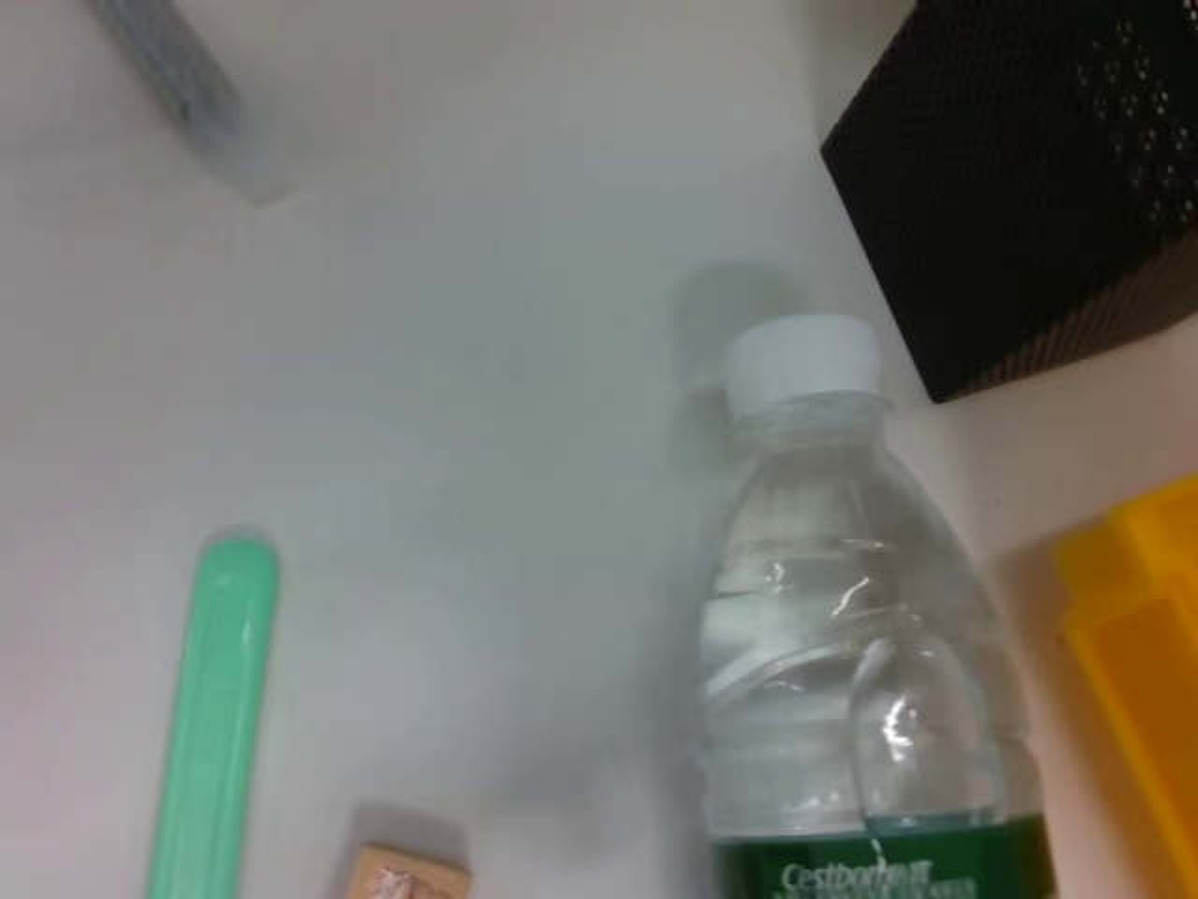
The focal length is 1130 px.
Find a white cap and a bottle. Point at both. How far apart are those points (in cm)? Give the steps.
White cap: at (792, 356), depth: about 22.3 cm
Bottle: at (871, 768), depth: about 17.9 cm
Difference in the image plane: about 6.9 cm
Depth difference = 22.3 - 17.9 = 4.4 cm
Distance = sqrt(difference in the image plane^2 + depth difference^2) = sqrt(6.9^2 + 4.4^2) = 8.2 cm
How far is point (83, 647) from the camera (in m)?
0.222
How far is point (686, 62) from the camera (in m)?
0.282
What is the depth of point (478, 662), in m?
0.233
